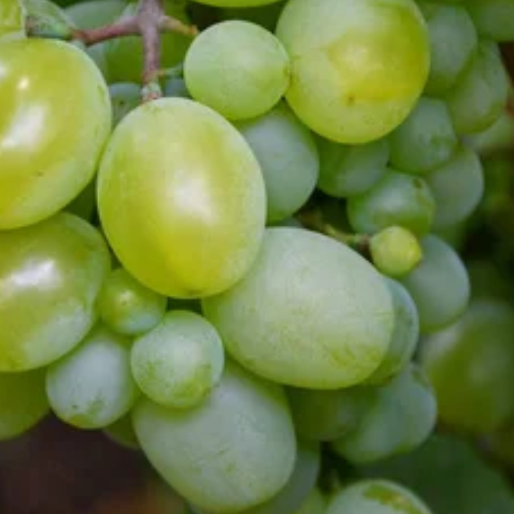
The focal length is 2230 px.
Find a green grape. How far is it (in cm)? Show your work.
Position in the image: (182, 198)
Opposite edges: (155, 100), (207, 293)
Apparent size = sqrt((207 - 155)^2 + (293 - 100)^2) = 200 px
Real size: about 2.4 cm
Depth = focal length * real size / apparent size = 2230 * 2.4 / 200 = 26.8 cm
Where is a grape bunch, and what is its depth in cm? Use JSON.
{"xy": [241, 182], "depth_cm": 27.1}
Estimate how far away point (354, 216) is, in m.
0.299
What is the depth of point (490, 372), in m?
0.382
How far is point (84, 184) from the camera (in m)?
0.279
